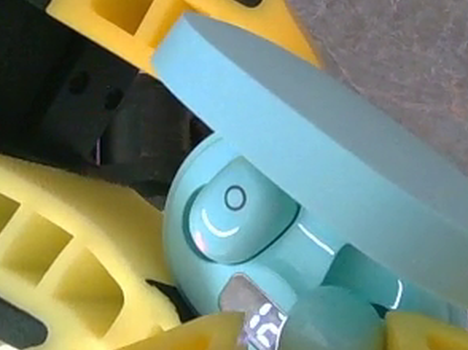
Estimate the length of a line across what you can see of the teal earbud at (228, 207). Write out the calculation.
Actual size ≈ 1.5 cm
Endpoints: (205, 184), (267, 246)
Size in pixels = √((267 - 205)² + (246 - 184)²) = 88 px
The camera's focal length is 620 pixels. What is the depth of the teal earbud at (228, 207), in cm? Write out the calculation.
Depth = focal length · actual size / size in pixels = 620 · 1.5 / 88 = 10.6 cm
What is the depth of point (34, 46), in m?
0.145
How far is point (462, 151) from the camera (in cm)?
41.1
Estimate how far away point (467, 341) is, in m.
0.079
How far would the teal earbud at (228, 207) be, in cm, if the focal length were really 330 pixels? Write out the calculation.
Depth = focal length · actual size / size in pixels = 330 · 1.5 / 88 = 5.6 cm
